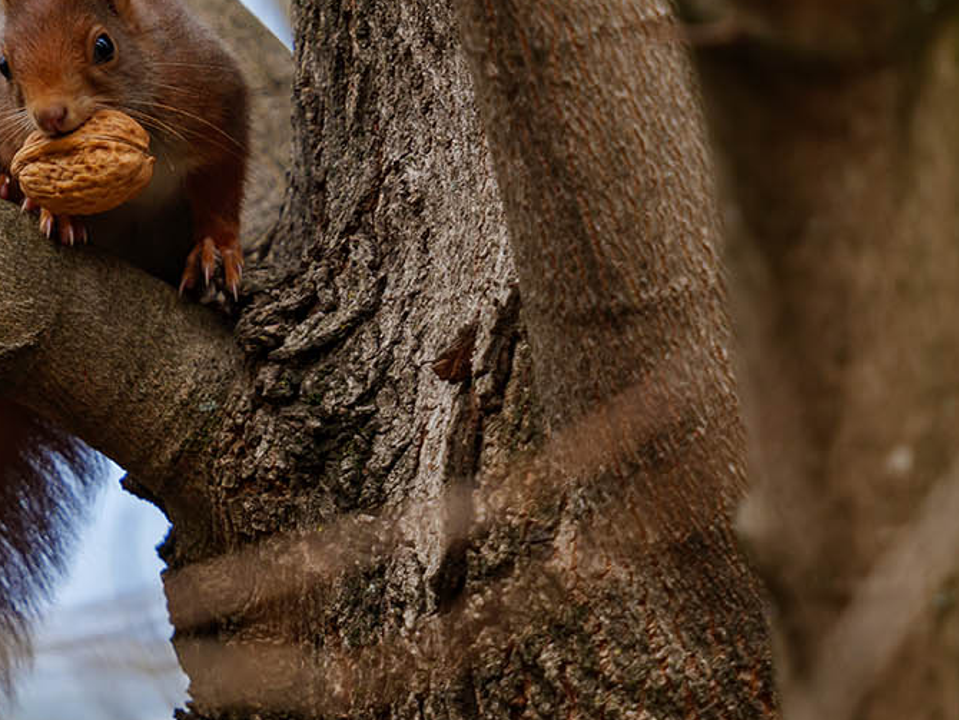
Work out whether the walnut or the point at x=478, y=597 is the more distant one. the walnut
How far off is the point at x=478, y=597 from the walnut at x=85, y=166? 21.3 cm
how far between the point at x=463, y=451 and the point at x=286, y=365 7.1 cm
